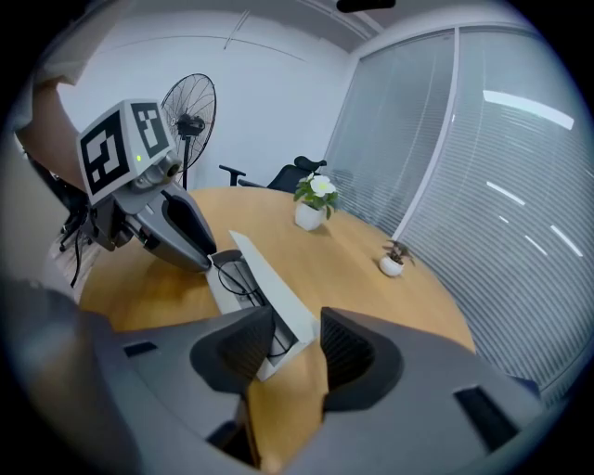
<question>Which is nearer in depth, the spot at pixel (401, 140) or the spot at pixel (355, 278)?</question>
<answer>That's the spot at pixel (355, 278).</answer>
<question>If I'm looking through this camera, how far away is the spot at pixel (279, 168)?</question>
<answer>141 cm or so.</answer>
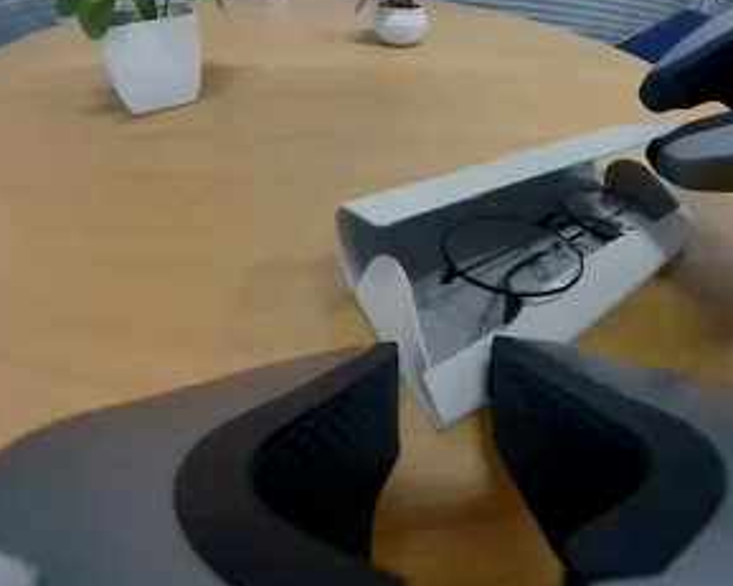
<question>Which is nearer in depth, the spot at pixel (318, 52) or the spot at pixel (533, 3)?</question>
<answer>That's the spot at pixel (318, 52).</answer>
<question>If I'm looking through this camera, how far away is the spot at pixel (343, 391)?</question>
<answer>9 cm or so.</answer>
